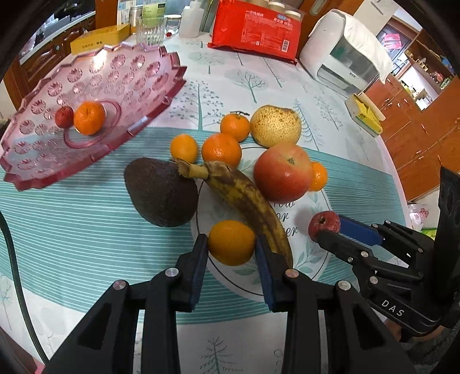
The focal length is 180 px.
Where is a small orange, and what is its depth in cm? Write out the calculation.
Location: (219, 147)
Edge pixels: (202, 144), (241, 152)
Size in pixels = √((241 - 202)² + (152 - 144)²) = 40 px
True size ≈ 4.3 cm
Distance = focal length × true size / size in pixels = 180 × 4.3 / 40 = 19.4 cm
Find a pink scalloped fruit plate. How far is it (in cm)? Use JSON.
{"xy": [136, 82], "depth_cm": 20.2}
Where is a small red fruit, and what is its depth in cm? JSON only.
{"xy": [326, 220], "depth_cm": 15.0}
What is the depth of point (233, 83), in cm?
29.4
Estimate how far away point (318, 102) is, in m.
0.37
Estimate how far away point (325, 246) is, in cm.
13.9
